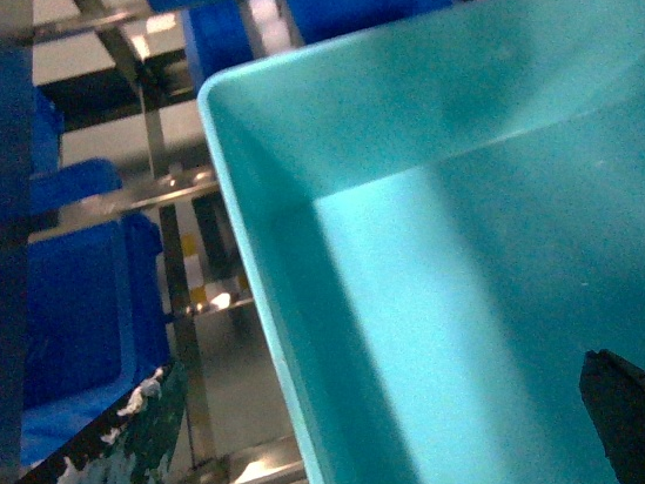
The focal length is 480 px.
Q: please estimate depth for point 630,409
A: 83 mm
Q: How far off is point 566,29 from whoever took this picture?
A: 289 mm
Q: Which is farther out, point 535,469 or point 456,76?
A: point 456,76
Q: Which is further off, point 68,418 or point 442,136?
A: point 68,418
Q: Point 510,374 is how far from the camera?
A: 244 mm
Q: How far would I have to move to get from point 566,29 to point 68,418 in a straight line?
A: 552 mm
